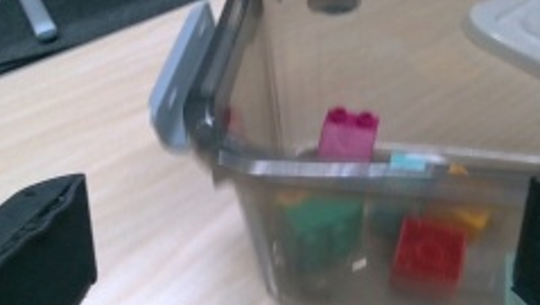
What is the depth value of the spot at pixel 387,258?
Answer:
7.5 inches
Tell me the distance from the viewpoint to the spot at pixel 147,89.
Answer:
15.3 inches
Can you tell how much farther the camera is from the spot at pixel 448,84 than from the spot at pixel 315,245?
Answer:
4.0 inches
